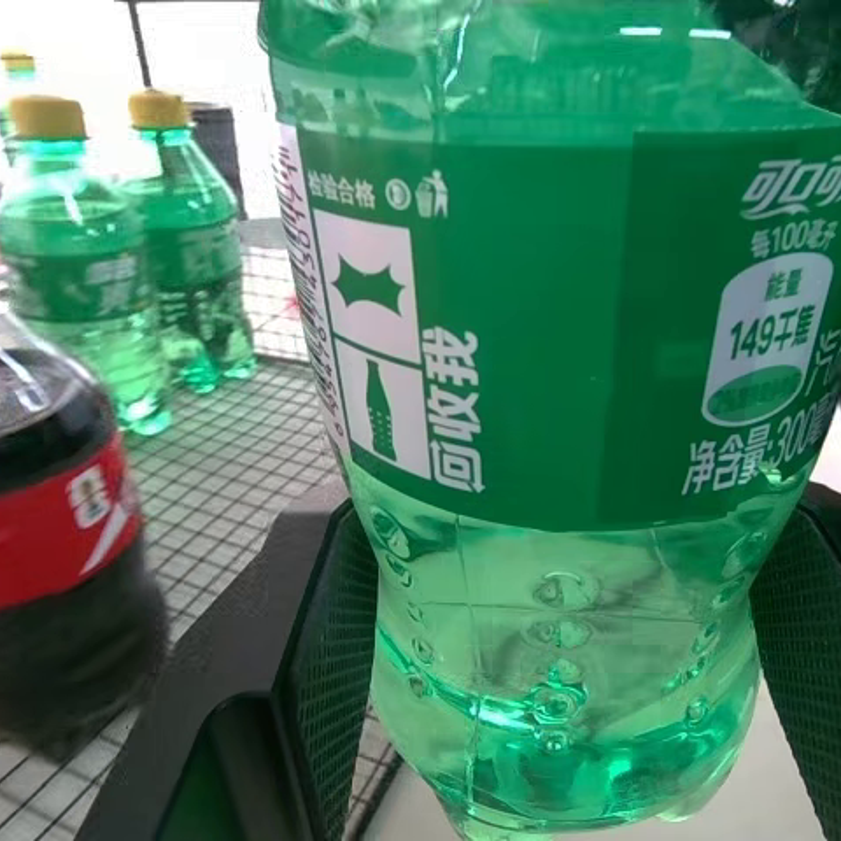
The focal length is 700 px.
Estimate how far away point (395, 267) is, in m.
0.056
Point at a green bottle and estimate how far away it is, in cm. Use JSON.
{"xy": [183, 200], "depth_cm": 35.9}
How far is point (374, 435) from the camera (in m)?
0.063
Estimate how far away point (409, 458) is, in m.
0.062
